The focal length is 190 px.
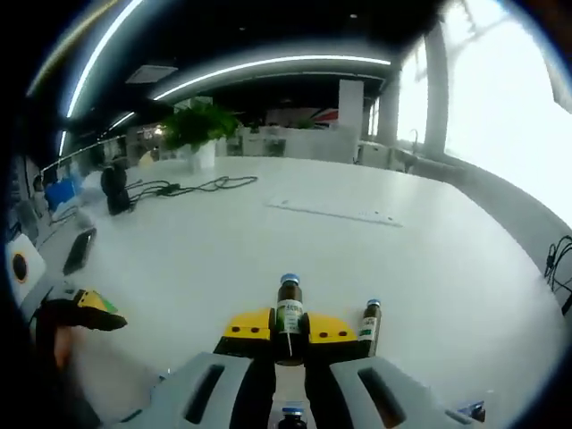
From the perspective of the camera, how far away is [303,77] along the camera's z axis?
12.780 feet

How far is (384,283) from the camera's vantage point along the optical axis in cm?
20.5

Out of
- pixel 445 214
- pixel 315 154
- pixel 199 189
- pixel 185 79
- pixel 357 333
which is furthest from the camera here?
pixel 185 79

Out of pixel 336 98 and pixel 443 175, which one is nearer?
pixel 443 175

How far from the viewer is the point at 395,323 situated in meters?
0.153

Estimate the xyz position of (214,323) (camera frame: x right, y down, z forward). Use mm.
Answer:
(-81, 101, 153)

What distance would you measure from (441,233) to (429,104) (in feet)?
8.122

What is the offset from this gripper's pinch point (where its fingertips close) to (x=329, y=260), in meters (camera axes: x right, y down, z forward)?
(0.033, -0.001, 0.120)

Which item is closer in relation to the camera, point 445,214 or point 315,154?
point 445,214

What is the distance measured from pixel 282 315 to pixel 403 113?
403.1cm

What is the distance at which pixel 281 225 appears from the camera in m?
0.331

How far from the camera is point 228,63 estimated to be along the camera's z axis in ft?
9.433

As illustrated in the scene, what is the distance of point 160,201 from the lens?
1.411 feet

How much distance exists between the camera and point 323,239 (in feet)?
0.962

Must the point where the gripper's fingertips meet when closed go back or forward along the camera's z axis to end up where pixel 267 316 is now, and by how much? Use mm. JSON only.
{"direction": "back", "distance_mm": 39}

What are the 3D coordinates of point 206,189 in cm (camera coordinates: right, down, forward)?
(-26.7, -9.2, 50.7)

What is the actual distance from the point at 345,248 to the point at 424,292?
13.2cm

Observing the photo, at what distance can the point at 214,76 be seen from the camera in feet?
10.698

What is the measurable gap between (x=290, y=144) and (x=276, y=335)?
3.967ft

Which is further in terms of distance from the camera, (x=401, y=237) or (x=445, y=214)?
(x=445, y=214)

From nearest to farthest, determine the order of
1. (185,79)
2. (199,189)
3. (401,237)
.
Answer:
(401,237) < (199,189) < (185,79)

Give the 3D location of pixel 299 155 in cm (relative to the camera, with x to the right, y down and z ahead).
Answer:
(2.1, -41.5, 115.6)

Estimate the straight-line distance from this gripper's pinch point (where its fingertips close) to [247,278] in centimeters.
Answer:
11.3

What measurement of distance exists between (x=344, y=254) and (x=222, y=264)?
0.557 feet

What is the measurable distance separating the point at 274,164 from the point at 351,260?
66.0 centimetres

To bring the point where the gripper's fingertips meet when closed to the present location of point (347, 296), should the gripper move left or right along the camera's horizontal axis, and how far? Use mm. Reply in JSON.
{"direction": "right", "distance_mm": 45}

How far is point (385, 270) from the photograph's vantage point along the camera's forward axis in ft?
0.743
